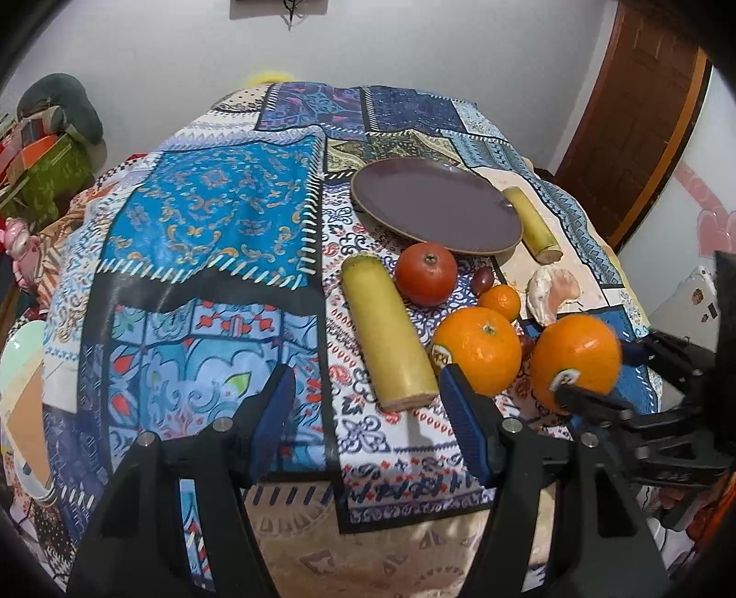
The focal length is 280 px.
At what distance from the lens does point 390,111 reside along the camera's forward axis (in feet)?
1.64

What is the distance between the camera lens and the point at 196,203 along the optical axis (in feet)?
0.75

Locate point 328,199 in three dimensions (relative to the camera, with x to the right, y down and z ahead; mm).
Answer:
(-42, -101, 280)

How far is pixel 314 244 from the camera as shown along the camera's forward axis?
0.760 feet

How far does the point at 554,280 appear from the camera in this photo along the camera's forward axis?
24.1 centimetres

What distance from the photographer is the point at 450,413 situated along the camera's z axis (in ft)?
0.33

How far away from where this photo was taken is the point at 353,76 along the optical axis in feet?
3.40

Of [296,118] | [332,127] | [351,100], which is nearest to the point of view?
[296,118]

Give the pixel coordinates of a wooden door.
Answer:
[644, 101]

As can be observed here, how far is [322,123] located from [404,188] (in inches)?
9.37

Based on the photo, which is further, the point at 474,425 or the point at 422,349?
the point at 422,349

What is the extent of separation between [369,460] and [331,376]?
0.199 feet

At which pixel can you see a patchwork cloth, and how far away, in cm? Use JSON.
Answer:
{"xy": [207, 207], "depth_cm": 23.3}

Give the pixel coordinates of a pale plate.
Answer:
(23, 368)

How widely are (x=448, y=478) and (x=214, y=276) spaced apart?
0.21 m

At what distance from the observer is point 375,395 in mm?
172

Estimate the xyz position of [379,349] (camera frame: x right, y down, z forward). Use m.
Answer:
(0.006, 0.031, 0.166)

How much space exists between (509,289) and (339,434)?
0.537 feet

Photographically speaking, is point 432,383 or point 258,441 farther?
point 432,383

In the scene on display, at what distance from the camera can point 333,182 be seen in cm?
30.9
